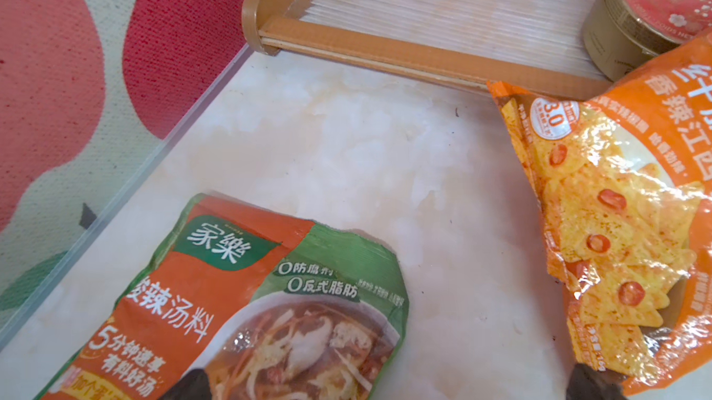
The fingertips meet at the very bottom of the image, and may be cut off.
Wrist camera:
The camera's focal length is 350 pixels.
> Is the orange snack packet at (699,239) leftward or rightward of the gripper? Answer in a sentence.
To reach the orange snack packet at (699,239), the hand has to go right.
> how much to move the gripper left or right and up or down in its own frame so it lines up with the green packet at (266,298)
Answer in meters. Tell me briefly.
It's 0.050 m to the left and 0.021 m down.
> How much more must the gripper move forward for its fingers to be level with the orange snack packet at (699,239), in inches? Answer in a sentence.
In the gripper's forward direction, the gap from the tips to the orange snack packet at (699,239) measures 1.7 in.
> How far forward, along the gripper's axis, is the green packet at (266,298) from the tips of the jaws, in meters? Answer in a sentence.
Measured along the approach axis, the fingertips are short of the green packet at (266,298) by 0.051 m.
